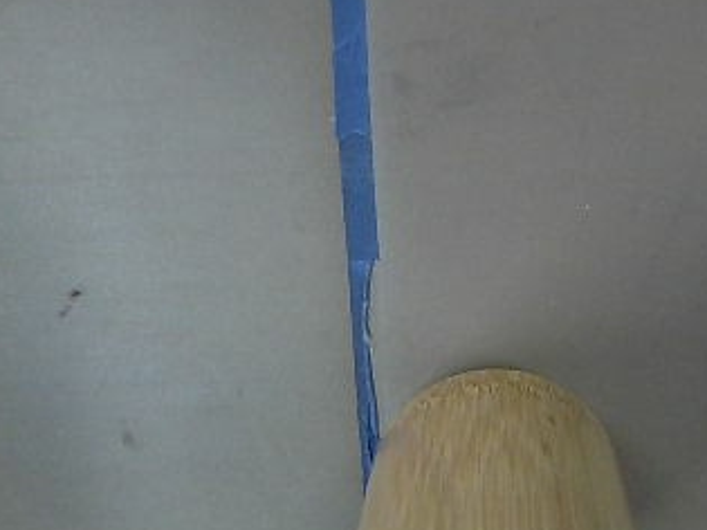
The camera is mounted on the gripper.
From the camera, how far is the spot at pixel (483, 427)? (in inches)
11.4 inches.
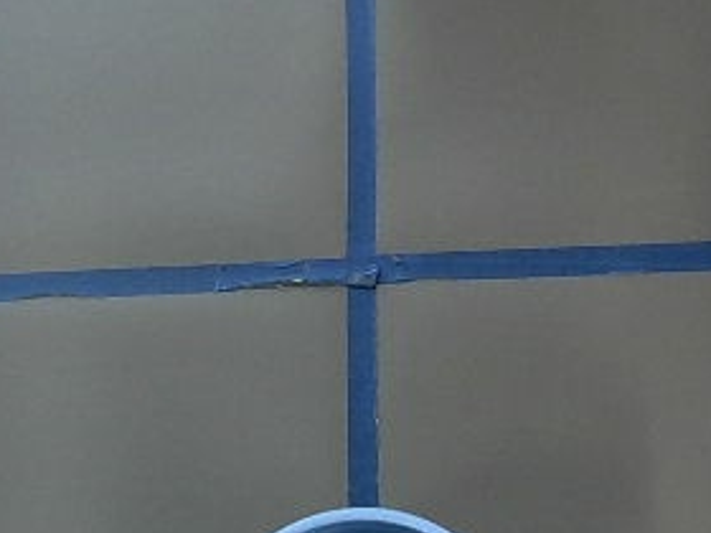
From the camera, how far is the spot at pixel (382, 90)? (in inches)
16.3 inches.
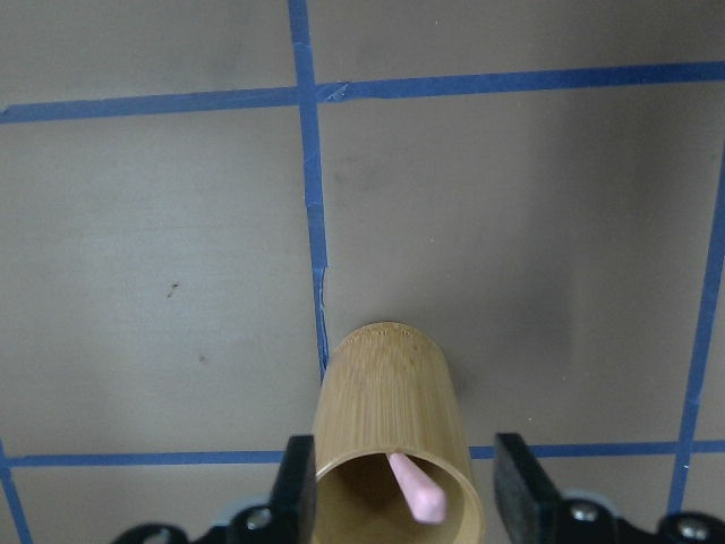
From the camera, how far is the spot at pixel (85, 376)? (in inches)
13.9 inches.
